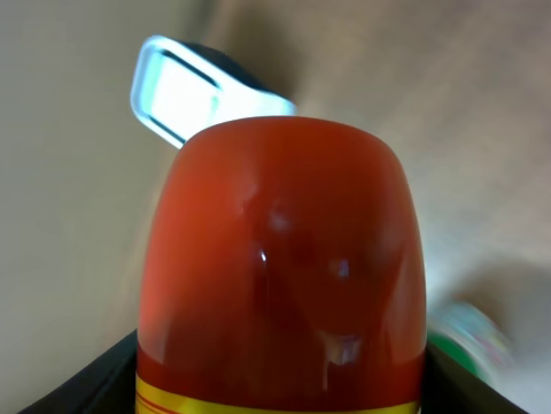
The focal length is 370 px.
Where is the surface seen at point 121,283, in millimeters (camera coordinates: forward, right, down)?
(667, -277, 137)

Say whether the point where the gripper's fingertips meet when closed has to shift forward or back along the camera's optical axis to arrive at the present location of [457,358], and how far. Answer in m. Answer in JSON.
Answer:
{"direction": "forward", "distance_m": 0.123}

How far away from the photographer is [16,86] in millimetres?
338

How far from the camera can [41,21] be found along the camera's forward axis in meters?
0.317

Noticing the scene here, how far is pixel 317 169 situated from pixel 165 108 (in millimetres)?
317

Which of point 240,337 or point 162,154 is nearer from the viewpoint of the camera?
point 240,337

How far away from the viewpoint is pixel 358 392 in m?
0.062

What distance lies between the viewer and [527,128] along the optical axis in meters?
0.233

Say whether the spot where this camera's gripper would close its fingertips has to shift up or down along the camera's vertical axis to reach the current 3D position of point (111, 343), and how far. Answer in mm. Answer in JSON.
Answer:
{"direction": "down", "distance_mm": 240}

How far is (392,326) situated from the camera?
66 millimetres

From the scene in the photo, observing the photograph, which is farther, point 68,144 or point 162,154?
point 162,154

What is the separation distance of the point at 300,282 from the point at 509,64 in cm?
24.8

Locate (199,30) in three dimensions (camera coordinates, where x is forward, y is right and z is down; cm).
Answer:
(41.9, -8.6, -19.9)

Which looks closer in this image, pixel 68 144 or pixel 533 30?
pixel 533 30

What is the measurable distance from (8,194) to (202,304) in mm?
443

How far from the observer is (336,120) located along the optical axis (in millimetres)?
326

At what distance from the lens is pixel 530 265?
243 millimetres

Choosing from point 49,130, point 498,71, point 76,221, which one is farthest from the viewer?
point 76,221

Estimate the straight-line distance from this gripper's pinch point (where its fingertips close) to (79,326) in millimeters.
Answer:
710

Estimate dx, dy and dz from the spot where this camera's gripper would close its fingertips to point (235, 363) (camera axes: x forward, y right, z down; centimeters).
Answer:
(-3.3, -0.7, -0.9)

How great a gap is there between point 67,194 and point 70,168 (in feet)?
0.135

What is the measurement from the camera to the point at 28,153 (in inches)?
15.30

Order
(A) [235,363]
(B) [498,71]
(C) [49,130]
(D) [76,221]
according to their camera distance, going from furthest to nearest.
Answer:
(D) [76,221], (C) [49,130], (B) [498,71], (A) [235,363]

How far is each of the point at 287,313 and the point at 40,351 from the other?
765 millimetres

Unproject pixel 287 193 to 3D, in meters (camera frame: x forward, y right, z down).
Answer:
(0.065, 0.002, -0.002)

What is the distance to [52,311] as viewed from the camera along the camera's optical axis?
1.968ft
